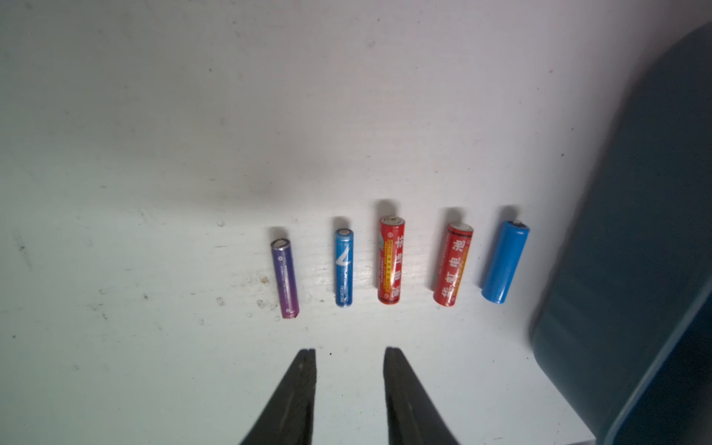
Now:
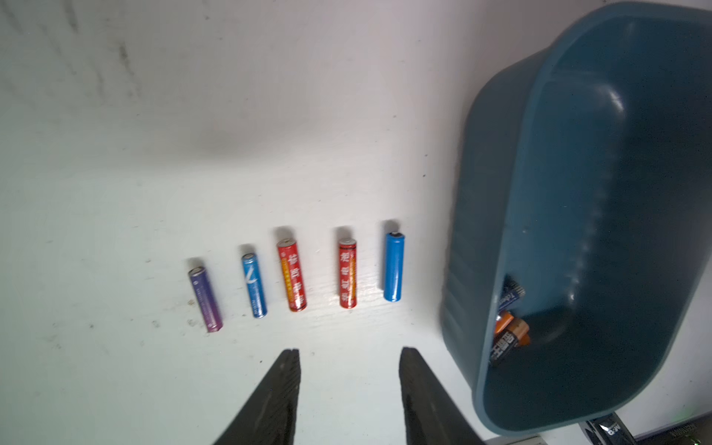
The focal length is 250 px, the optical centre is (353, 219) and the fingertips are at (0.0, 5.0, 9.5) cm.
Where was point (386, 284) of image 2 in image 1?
[489, 282]
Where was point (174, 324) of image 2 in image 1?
[241, 304]
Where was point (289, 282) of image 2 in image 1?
[390, 268]
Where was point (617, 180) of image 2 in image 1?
out of view
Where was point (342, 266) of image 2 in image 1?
[452, 256]
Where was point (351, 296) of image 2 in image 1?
[453, 292]
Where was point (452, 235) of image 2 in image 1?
[570, 233]
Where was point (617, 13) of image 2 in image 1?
out of view
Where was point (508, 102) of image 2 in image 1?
out of view
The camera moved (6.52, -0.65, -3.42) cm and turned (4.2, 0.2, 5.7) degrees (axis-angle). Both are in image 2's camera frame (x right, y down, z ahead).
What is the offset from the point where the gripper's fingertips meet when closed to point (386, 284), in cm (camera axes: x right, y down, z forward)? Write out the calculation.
Match in image 1: (489, 282)
Lens distortion: small
Without the rotation = (489, 282) rotated by (-4.2, -0.2, -5.7) degrees = (497, 288)
Shift in x = 497 - 386 = 111 px
Pixels from centre = 497 - 353 = 144 px
Depth = (focal length × move right - pixels from centre × move ahead) / shift = (250 × 6.52 - 144 × (-3.42)) / 111 = (1630 - (-492.48)) / 111 = 2122.48 / 111 = 19.1 cm
Right of the camera ≈ 2.6 cm
Down from the camera ≈ 4.7 cm
From the fingertips = (right, down, depth) - fingertips = (2.6, 4.7, 19.1) - (0.0, 5.0, 9.5) = (2.6, -0.3, 9.6) cm
Between the fingers? no
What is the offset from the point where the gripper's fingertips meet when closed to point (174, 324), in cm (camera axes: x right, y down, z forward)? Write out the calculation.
Match in image 1: (241, 304)
Lens distortion: small
Without the rotation = (241, 304) rotated by (-4.2, -0.2, -5.7) degrees = (247, 336)
Shift in x = 247 - 174 = 73 px
Pixels from centre = 247 - 353 = -106 px
Depth = (focal length × move right - pixels from centre × move ahead) / shift = (250 × 6.52 - (-106) × (-3.42)) / 73 = (1630 - 362.52) / 73 = 1267.48 / 73 = 17.4 cm
Right of the camera ≈ -12.5 cm
Down from the camera ≈ 6.9 cm
From the fingertips = (right, down, depth) - fingertips = (-12.5, 6.9, 17.4) - (0.0, 5.0, 9.5) = (-12.5, 1.9, 7.9) cm
Between the fingers? no
